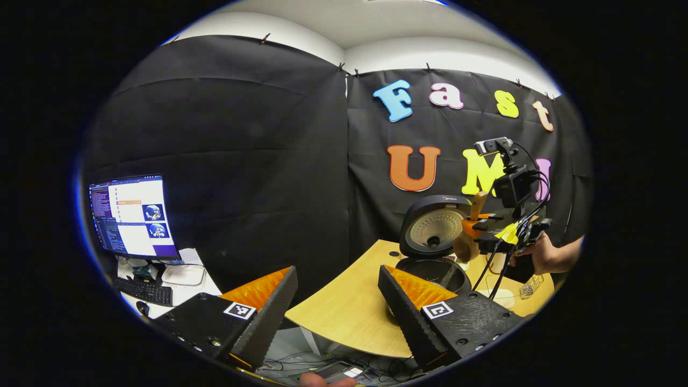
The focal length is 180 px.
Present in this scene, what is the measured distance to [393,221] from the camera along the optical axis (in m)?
1.00

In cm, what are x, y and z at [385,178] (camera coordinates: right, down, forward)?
(25.9, -12.3, 102.6)

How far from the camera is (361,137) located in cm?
103.9

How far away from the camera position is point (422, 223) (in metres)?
0.42

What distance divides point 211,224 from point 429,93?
1420 millimetres

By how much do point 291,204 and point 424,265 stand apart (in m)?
0.68

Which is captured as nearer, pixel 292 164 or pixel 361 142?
pixel 292 164

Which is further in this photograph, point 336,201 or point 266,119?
point 336,201

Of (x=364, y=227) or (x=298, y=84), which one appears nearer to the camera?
(x=298, y=84)

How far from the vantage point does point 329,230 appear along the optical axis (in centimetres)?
107.6

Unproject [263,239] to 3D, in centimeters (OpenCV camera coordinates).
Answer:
(-38.6, 24.0, 74.4)

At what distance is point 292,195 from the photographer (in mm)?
842

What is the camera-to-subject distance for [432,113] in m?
0.83

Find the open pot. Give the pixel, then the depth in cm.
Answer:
[430,271], 45.2 cm

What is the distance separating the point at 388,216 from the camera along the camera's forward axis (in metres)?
1.02

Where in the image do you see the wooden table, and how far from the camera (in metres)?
[344,312], 0.406 metres

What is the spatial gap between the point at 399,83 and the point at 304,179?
37.61 inches

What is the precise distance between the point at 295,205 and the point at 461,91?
1.29 m

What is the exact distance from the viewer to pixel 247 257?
682 millimetres
